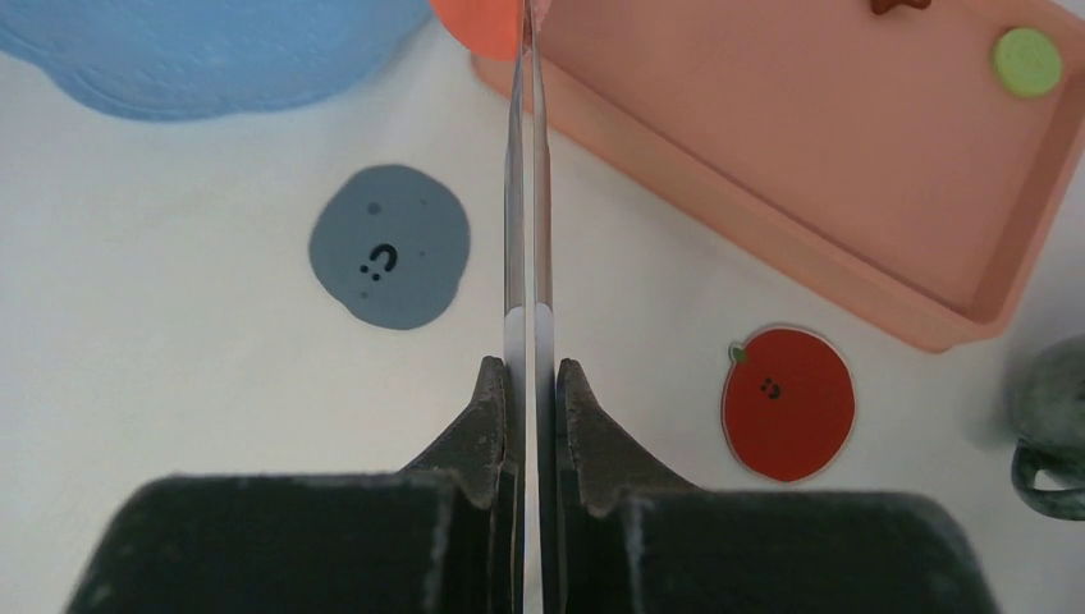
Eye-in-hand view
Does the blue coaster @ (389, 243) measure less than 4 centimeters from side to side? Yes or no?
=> No.
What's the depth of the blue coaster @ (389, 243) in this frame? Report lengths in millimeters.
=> Its depth is about 296 millimeters.
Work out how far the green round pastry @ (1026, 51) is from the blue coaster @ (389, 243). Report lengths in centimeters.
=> Roughly 41.0 centimeters in a straight line.
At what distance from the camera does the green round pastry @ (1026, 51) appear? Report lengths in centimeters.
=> Around 34.5 centimeters.
